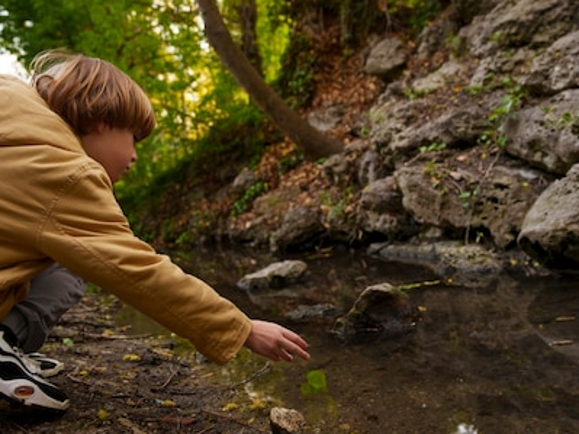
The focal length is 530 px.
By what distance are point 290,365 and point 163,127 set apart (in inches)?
321

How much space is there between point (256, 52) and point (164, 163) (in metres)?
3.08

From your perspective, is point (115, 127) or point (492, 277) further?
point (492, 277)

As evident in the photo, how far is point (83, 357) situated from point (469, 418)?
1937 millimetres

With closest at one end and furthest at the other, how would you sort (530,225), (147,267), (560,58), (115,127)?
1. (147,267)
2. (115,127)
3. (530,225)
4. (560,58)

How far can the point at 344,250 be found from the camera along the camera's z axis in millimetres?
6481

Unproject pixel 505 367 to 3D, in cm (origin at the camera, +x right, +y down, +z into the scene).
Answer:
(102, 71, 245)

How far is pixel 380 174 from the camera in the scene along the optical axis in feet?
22.2

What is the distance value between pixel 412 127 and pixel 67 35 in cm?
753

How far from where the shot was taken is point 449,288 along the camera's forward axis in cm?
414

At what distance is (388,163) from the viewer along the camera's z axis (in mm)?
6687

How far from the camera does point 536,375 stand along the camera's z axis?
2.33 metres

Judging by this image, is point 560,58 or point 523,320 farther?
point 560,58

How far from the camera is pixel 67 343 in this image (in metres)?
3.05

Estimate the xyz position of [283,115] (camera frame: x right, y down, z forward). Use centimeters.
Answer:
(-8, -150, 787)

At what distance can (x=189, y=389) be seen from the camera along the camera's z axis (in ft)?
8.05

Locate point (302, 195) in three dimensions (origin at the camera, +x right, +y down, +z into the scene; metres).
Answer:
(0.20, -0.32, 7.90)

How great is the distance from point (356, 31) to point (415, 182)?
5.38 metres

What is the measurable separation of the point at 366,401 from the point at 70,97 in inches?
64.4

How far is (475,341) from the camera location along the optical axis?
9.43 feet

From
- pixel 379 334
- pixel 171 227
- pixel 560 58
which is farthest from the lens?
pixel 171 227

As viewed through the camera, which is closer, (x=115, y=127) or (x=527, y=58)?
(x=115, y=127)

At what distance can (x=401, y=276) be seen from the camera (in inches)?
184
